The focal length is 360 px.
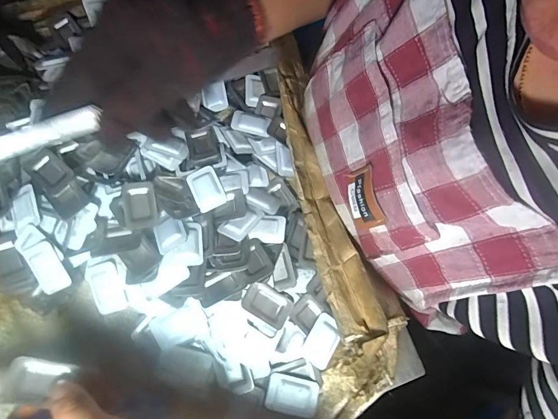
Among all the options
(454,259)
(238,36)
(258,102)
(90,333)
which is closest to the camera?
(454,259)

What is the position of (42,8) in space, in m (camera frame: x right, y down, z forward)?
(-0.248, -0.211, 0.378)

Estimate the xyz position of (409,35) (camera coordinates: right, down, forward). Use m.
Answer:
(0.080, -0.107, 0.221)

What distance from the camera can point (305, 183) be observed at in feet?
1.098

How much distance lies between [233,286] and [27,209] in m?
0.177

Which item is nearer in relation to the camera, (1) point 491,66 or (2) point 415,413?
(1) point 491,66

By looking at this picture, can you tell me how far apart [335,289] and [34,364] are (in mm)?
211

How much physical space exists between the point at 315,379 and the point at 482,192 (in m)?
0.192

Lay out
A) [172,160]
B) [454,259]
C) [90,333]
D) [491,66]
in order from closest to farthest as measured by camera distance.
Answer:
[491,66] < [454,259] < [90,333] < [172,160]

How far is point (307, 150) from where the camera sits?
0.342 meters

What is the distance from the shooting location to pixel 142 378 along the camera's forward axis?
287 millimetres

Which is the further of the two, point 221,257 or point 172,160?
point 172,160

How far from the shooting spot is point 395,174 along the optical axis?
0.233 m

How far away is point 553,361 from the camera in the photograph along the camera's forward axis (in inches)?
7.33

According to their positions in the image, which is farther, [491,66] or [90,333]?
[90,333]

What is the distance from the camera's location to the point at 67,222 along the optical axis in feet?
0.956

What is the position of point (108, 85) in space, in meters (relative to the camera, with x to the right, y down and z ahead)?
(-0.115, -0.083, 0.242)

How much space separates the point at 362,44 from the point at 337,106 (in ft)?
0.152

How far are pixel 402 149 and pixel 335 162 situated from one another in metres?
0.074

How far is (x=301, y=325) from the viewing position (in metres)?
0.303

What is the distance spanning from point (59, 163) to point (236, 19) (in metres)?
0.186

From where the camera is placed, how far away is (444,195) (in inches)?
8.41

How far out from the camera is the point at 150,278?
28.5cm
